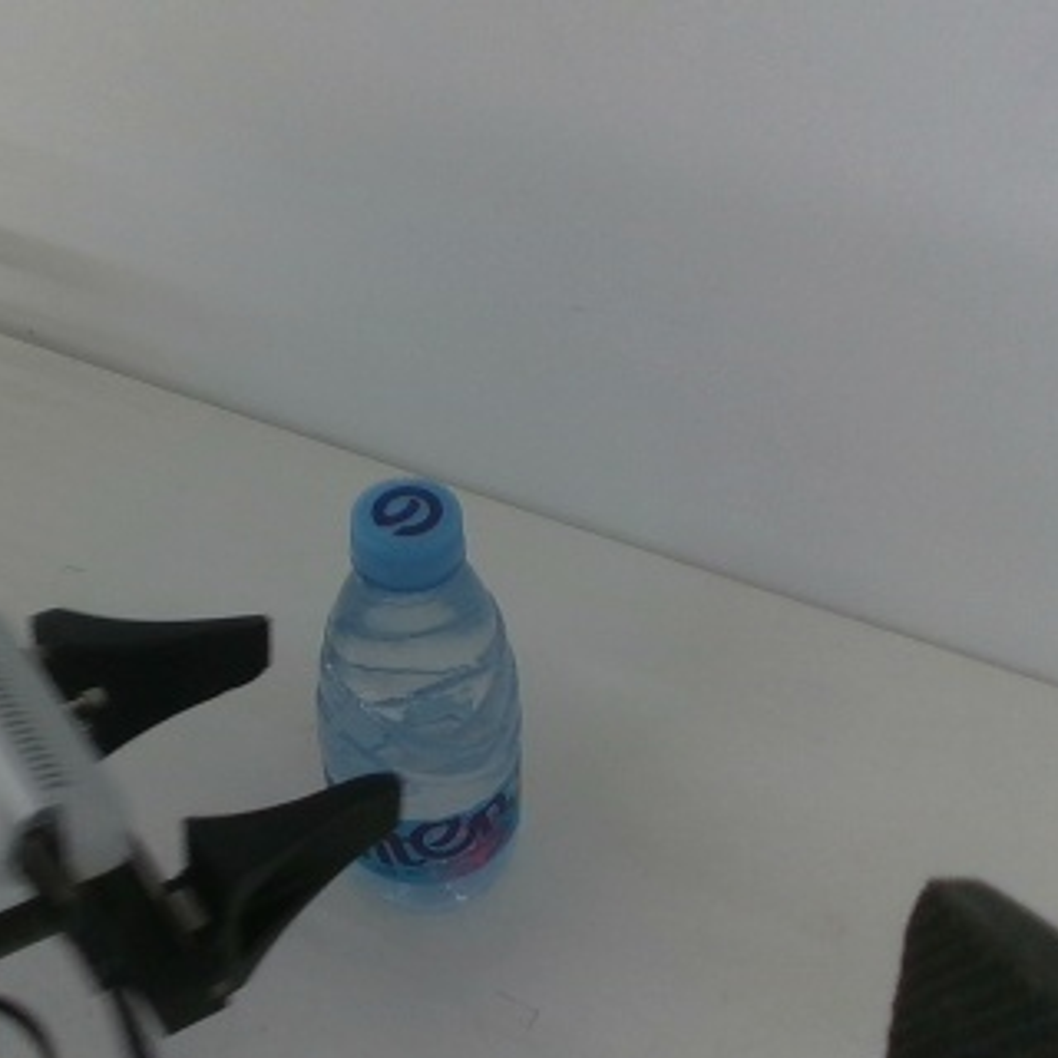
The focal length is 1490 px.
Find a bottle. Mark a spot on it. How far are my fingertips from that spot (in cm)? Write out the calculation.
Where the fingertips would meet: at (440, 992), depth ≈ 11.9 cm
Bottle: at (418, 702), depth ≈ 42.8 cm
Forward = object depth - fingertip depth = 42.8 - 11.9 = 30.9 cm
Right of the fingertips ≈ 1.1 cm
Down from the fingertips ≈ 0.0 cm
Distance = √(forward² + right² + down²) = √(30.9² + 1.1² + 0.0²) = 30.9 cm
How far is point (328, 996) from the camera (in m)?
0.502
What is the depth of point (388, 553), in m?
0.396
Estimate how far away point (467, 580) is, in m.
0.414
